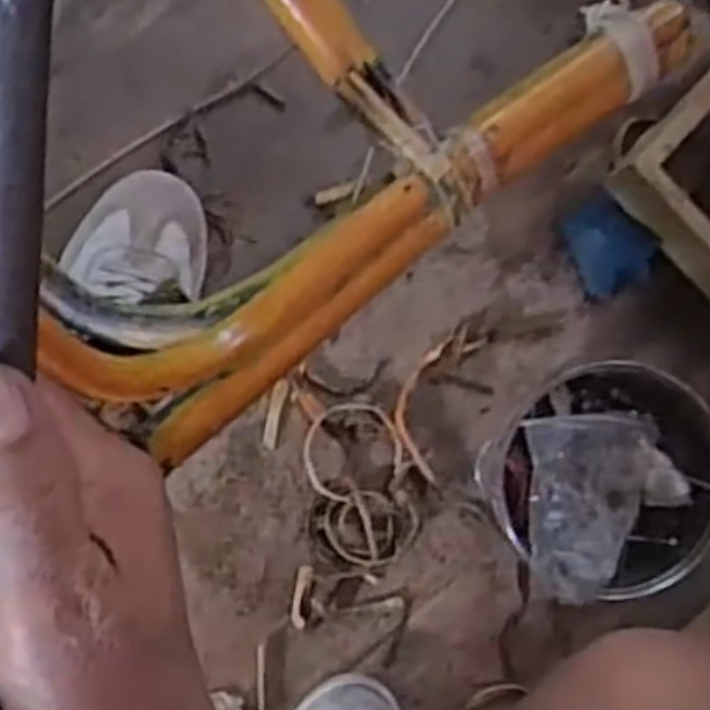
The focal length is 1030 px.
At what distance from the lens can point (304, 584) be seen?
769mm

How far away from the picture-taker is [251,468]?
2.537 ft

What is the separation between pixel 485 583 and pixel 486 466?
0.10 m

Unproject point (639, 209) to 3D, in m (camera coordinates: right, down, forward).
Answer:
(0.216, -0.109, 0.789)

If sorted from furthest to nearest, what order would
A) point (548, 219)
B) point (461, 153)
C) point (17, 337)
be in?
point (548, 219), point (461, 153), point (17, 337)

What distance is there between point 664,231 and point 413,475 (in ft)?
0.86

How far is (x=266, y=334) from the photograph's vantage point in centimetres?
50.9

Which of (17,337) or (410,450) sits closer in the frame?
(17,337)

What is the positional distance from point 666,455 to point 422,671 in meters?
0.25

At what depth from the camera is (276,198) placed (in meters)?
0.78

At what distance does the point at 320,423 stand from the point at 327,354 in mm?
59

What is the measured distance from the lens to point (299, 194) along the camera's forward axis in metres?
0.78

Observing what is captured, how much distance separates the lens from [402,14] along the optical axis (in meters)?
0.79

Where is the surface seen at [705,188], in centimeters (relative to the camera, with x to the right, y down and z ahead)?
(27.4, -12.9, 81.2)

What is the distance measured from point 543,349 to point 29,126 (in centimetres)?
60.8

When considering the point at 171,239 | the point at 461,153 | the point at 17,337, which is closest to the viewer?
the point at 17,337

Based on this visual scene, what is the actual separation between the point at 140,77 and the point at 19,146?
0.59 meters

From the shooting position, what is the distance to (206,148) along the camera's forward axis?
30.85 inches

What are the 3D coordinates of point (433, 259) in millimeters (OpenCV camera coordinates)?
(60, -71, 786)

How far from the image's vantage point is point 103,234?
0.73m

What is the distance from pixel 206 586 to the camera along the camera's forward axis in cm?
77.8

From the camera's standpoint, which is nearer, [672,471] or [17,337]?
[17,337]
